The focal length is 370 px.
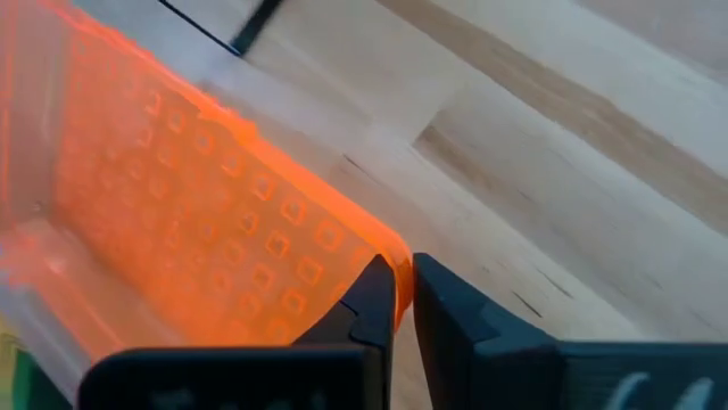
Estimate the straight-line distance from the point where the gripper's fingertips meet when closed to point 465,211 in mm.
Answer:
56

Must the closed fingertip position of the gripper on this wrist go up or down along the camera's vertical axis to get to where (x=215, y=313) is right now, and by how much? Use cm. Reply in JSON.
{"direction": "down", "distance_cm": 2.8}

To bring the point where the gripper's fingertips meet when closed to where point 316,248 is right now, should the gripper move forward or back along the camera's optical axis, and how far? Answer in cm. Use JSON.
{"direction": "forward", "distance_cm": 3.5}

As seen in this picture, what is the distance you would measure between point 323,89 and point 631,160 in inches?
5.18

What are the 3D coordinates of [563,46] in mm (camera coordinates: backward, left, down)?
(-149, -78, -65)

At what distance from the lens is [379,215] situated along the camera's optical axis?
0.534 ft

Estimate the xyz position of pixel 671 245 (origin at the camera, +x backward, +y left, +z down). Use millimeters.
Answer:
(-136, -111, 14)

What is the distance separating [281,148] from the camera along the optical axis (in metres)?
0.175

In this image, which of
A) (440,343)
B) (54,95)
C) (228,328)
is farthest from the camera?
(54,95)

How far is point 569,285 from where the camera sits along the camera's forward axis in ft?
0.469

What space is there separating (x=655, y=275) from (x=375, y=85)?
0.135 m

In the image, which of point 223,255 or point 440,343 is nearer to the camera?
point 440,343

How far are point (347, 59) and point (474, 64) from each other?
0.187ft

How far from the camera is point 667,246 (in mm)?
136

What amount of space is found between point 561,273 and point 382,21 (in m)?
0.133

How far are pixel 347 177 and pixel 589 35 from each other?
4.51 inches

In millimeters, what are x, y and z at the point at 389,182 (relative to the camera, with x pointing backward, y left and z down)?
(-162, -8, -11)

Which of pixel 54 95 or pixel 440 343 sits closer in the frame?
pixel 440 343

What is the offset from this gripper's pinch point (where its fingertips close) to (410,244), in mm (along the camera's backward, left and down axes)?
(-50, -6, -3)

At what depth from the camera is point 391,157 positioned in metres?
0.163

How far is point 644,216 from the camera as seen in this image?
0.454 feet

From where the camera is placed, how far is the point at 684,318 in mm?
133

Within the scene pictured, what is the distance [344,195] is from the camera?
0.167 m

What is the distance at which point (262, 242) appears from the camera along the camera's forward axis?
0.498ft

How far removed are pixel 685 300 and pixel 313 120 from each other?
165mm

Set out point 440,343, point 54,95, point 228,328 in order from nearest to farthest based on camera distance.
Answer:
point 440,343 → point 228,328 → point 54,95
